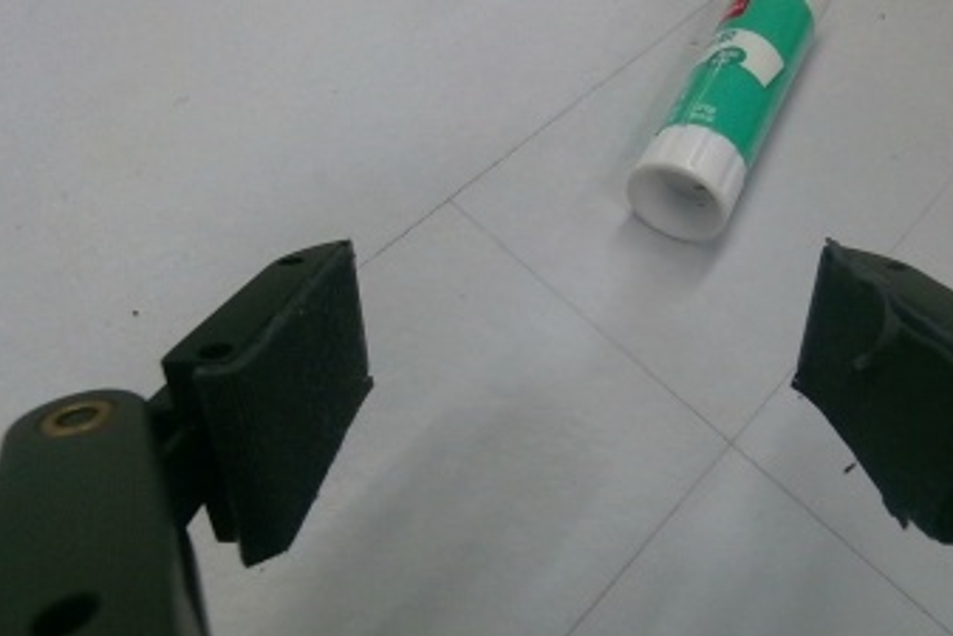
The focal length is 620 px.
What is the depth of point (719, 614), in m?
0.121
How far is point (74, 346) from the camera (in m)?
0.141
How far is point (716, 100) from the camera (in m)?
0.144
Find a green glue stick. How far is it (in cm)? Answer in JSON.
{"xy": [699, 159], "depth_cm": 13.8}
